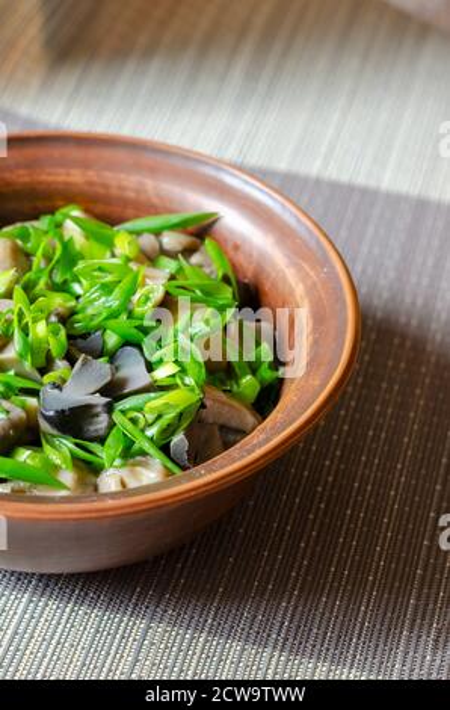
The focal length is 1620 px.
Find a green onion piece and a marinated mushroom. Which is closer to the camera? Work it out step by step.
Green onion piece: pixel (168, 222), depth ≈ 69.5 cm
Marinated mushroom: pixel (74, 413), depth ≈ 60.5 cm
Comparison: 60.5 < 69.5
Closer to the camera: marinated mushroom
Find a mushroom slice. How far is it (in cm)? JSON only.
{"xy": [132, 475], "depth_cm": 59.9}
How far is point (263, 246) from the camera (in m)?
0.69
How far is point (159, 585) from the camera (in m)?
0.62
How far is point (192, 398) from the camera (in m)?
0.61
